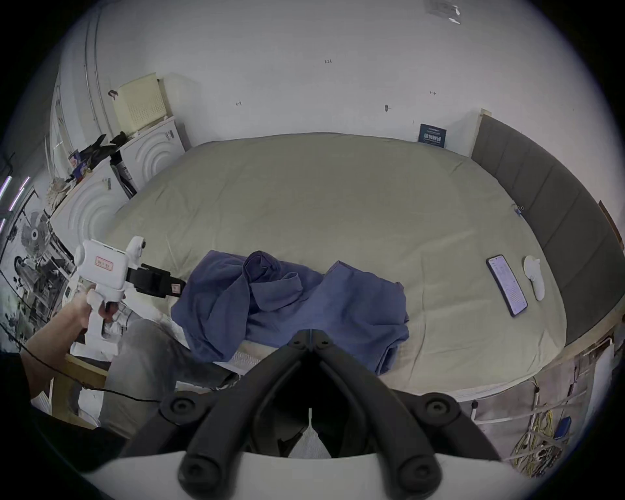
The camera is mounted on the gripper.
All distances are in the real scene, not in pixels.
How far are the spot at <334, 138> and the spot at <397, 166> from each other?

The real-world distance between the spot at <334, 138> and the spot at <397, 166> is approximately 43.7 cm.

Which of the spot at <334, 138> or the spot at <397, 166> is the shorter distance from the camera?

Out of the spot at <334, 138> and the spot at <397, 166>, closest to the camera is the spot at <397, 166>.

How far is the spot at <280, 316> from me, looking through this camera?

The spot at <280, 316> lies at roughly 26.7 cm from the camera.

